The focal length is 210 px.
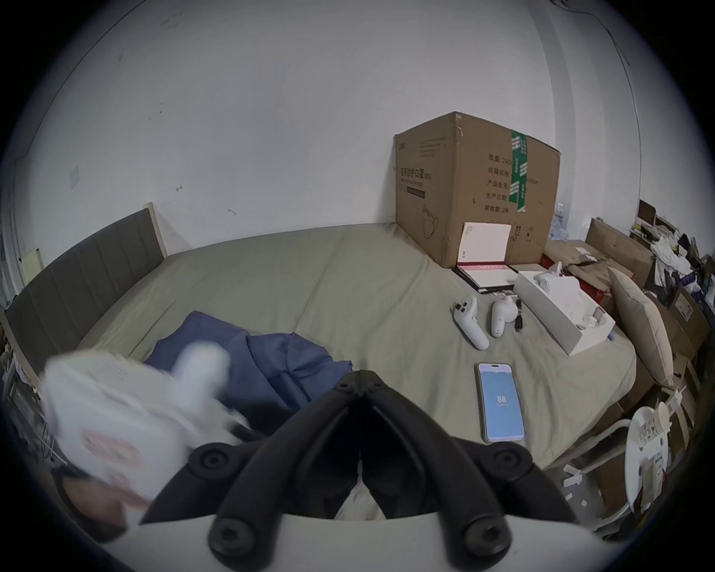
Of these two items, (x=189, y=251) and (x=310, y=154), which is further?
(x=189, y=251)

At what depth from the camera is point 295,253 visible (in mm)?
803

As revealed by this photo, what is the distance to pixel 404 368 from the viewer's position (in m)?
0.340

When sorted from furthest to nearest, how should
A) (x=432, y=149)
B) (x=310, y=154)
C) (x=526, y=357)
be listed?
1. (x=310, y=154)
2. (x=432, y=149)
3. (x=526, y=357)

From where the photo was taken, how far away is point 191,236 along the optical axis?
101.2 cm

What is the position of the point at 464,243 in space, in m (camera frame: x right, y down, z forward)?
(0.345, -0.139, 0.620)

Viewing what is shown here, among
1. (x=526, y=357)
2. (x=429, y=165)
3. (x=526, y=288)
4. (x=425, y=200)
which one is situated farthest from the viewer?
(x=425, y=200)

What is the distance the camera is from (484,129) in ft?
1.414

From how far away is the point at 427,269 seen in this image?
2.117ft

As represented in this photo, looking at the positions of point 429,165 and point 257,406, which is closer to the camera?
point 257,406

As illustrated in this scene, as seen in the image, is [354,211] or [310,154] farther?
[354,211]

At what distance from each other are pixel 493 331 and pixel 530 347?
9.4cm

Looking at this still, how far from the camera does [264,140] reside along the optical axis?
844mm

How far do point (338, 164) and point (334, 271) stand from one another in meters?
0.668

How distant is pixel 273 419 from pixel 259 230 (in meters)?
1.075

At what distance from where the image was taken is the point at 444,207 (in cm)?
60.9

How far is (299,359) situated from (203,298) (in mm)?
446

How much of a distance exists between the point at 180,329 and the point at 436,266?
0.779 m

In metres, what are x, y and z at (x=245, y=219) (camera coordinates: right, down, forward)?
(-0.623, -0.372, 1.041)

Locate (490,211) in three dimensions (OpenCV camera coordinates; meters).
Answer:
(0.426, -0.241, 0.567)

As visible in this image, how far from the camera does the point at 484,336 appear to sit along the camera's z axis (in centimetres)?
36.5

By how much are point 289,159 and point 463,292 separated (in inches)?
39.37

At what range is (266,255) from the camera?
80.9 centimetres
